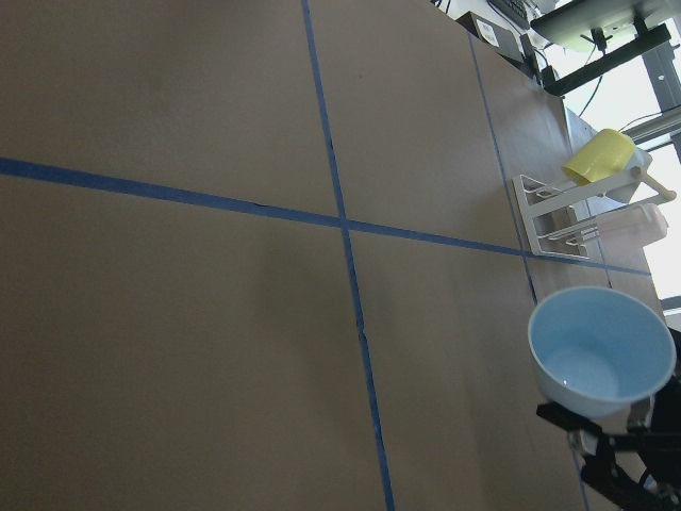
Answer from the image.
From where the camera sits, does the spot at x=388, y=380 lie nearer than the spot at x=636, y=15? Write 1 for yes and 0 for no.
1

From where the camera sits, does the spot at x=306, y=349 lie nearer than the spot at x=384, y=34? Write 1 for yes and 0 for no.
1

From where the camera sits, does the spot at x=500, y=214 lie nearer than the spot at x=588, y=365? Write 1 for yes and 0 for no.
0

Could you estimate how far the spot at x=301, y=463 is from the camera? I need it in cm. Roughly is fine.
Approx. 36 centimetres

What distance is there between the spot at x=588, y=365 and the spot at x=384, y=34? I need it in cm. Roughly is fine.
Approx. 46 centimetres

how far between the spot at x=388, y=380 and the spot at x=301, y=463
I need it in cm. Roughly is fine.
Approx. 12 centimetres

